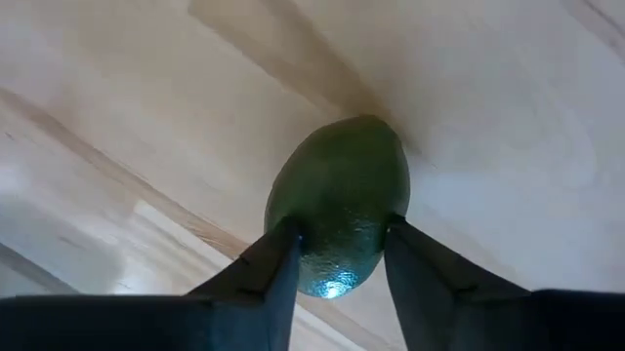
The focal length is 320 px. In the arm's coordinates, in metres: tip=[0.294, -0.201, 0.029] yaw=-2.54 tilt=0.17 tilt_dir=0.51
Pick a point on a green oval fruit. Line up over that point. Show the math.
Green oval fruit: pixel (340, 199)
Where the gripper would land: (343, 233)
Offset right in the image ≈ -0.001 m
Offset up in the image ≈ 0.014 m
Image right, in the arm's axes = (cos(yaw), sin(yaw)) = (cos(-2.54), sin(-2.54)) = (-0.824, -0.566)
Image up, in the arm's axes = (-sin(yaw), cos(yaw)) = (0.566, -0.824)
Move = offset right × image right + offset up × image up = -0.001 × (-0.824, -0.566) + 0.014 × (0.566, -0.824) = (0.009, -0.011) m
Target = tip + move = (0.294, -0.201) + (0.009, -0.011) = (0.303, -0.212) m
Length of the move = √(0.009² + (-0.011)²) = 0.014 m
Lined up already (within 0.02 m)? 0.014 < 0.02, so yes
